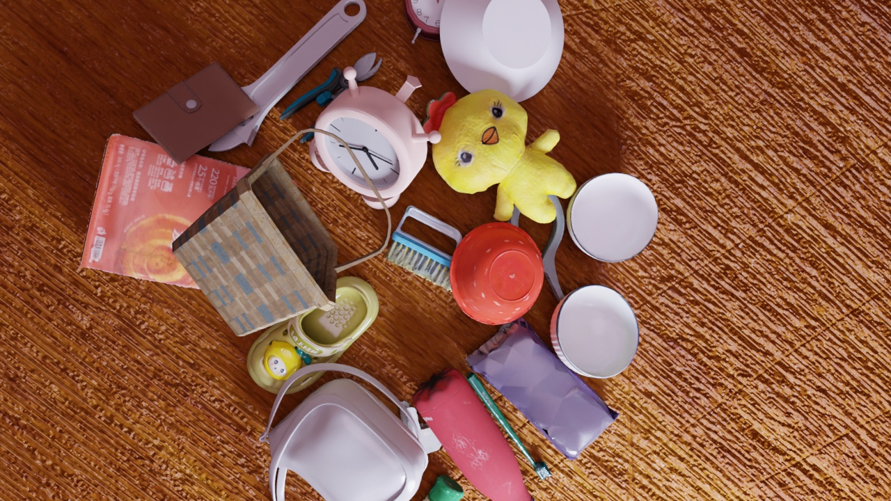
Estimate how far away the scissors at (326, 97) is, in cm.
81.6
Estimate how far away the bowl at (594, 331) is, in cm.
82.7
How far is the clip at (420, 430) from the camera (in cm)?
84.9
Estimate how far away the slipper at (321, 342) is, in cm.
80.3
